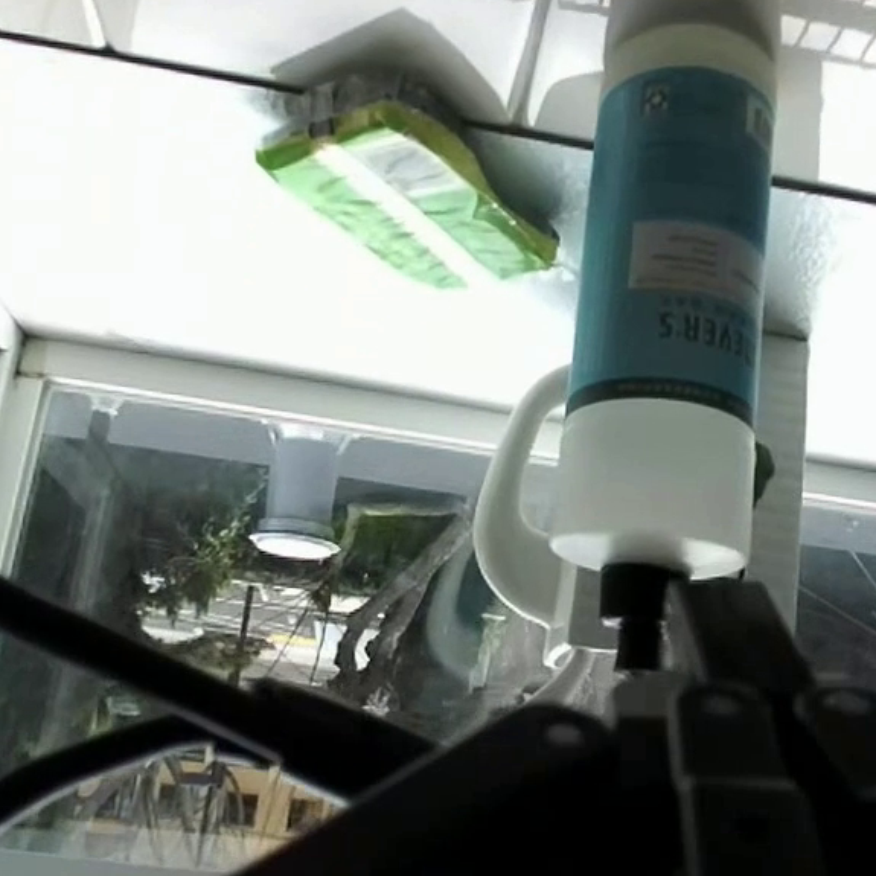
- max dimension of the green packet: 12.2 centimeters.
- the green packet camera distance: 43.1 centimeters.
